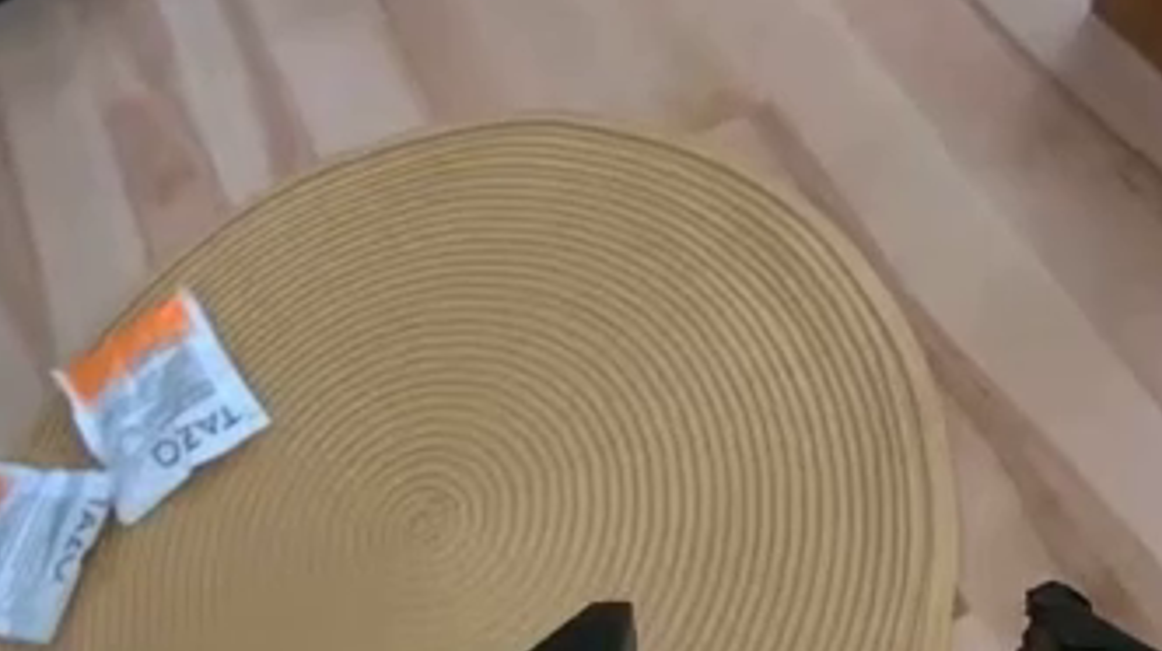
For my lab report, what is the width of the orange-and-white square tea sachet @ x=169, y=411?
Approximately 2.5 inches.

